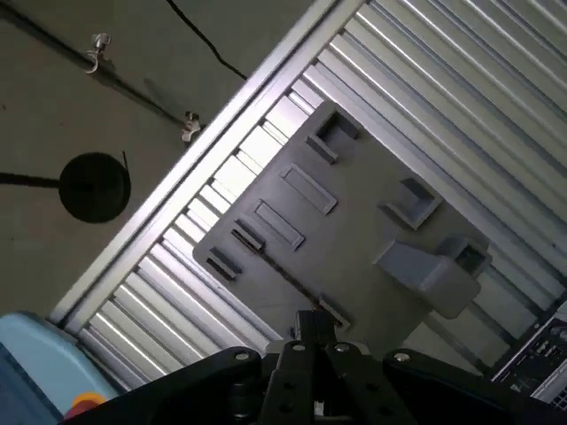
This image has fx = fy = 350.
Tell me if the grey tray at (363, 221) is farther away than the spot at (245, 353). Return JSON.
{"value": true}

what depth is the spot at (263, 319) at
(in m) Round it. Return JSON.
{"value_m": 0.35}

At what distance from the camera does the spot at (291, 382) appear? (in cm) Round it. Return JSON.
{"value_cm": 9}

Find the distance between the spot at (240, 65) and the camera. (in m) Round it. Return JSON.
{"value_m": 1.16}

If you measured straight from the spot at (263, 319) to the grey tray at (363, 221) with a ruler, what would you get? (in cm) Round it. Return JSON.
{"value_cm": 14}

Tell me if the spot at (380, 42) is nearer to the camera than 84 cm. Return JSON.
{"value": true}

